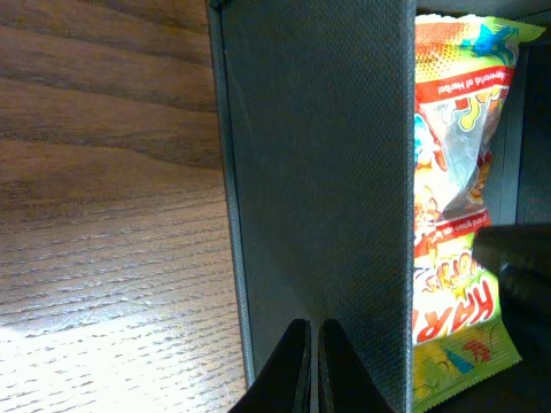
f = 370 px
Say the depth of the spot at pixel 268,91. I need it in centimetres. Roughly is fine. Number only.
10

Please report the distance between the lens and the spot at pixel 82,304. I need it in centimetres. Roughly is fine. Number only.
12

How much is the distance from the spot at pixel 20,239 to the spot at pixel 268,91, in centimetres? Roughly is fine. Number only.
8

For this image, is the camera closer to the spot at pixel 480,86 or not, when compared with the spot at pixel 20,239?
no

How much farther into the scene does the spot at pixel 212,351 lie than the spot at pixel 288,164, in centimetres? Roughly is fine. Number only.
5

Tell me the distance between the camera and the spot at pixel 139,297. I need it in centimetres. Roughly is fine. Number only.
13

